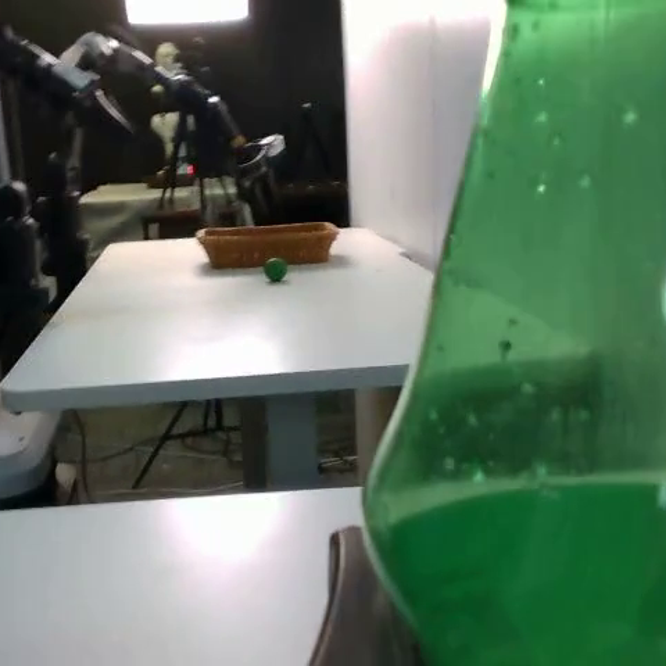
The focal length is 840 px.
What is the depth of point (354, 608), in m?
0.090
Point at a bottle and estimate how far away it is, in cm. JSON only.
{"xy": [525, 498], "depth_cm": 7.8}
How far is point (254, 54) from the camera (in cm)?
436.4
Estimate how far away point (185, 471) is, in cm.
264.3
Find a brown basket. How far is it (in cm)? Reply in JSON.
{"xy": [296, 243], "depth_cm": 171.4}
